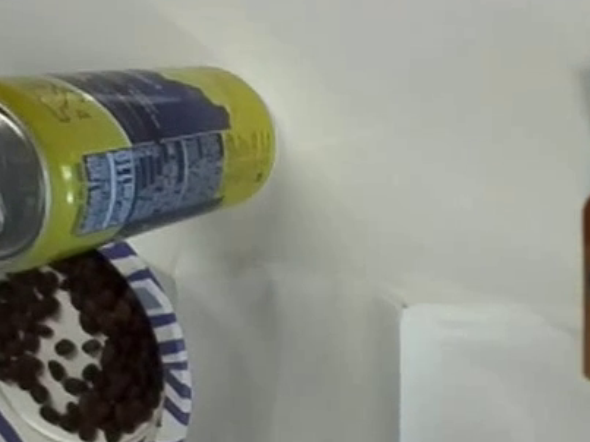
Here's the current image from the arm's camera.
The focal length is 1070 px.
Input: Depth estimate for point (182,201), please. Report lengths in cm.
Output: Approximately 40 centimetres
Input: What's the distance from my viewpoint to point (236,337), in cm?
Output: Approximately 49 centimetres
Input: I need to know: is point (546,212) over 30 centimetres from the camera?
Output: Yes
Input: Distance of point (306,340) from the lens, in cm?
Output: Approximately 47 centimetres
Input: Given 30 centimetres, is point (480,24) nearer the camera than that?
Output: No
